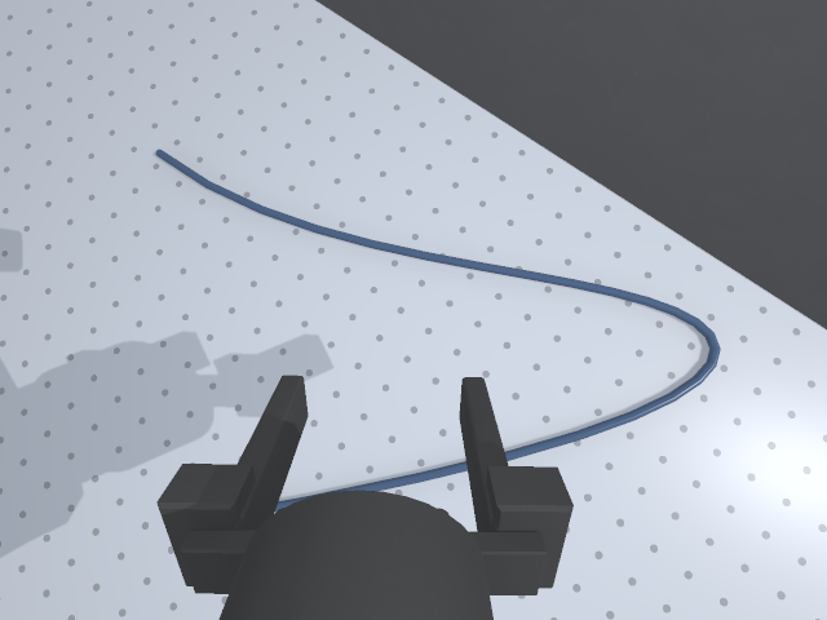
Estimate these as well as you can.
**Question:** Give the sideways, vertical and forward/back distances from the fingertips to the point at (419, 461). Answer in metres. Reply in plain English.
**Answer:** You'd move 0.016 m to the right, 0.085 m down and 0.049 m forward.

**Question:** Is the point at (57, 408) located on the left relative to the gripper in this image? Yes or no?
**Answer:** Yes

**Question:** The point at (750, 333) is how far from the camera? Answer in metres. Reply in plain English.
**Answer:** I'd say 0.245 m.

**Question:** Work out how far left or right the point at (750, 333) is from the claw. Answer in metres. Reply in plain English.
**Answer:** 0.213 m to the right, approximately.

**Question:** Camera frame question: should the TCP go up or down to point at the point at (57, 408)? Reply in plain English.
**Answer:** Shift down.

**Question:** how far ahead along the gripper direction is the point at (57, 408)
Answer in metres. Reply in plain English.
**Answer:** About 0.076 m, forward only.

